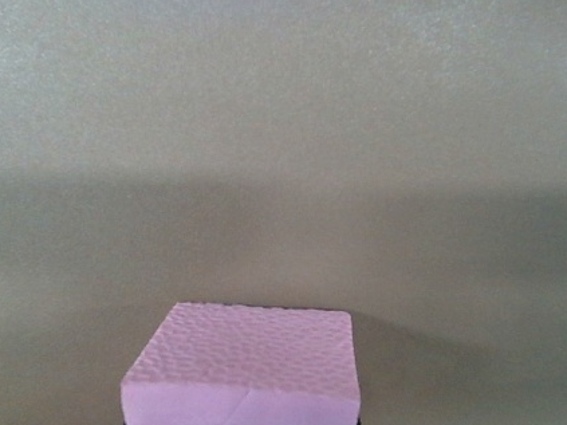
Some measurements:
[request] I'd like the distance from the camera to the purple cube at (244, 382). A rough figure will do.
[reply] roughly 5in
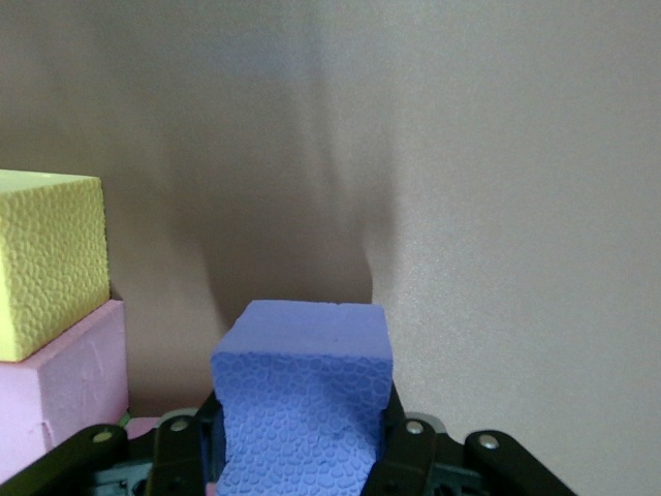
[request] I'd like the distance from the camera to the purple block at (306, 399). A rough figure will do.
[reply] roughly 5in
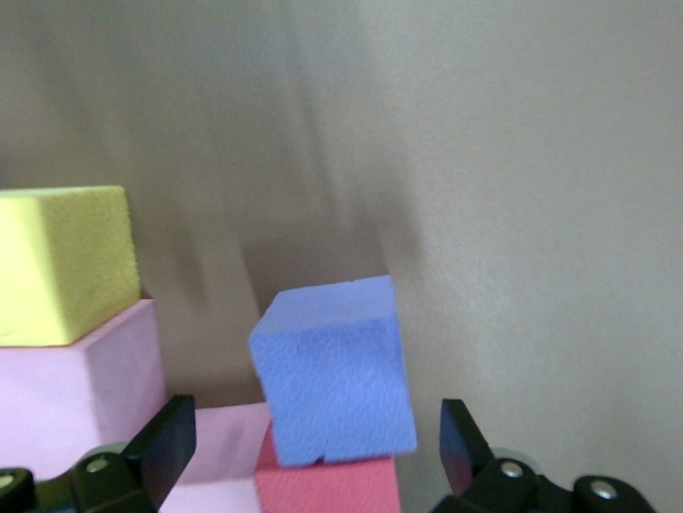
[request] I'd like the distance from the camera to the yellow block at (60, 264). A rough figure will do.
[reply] roughly 6in
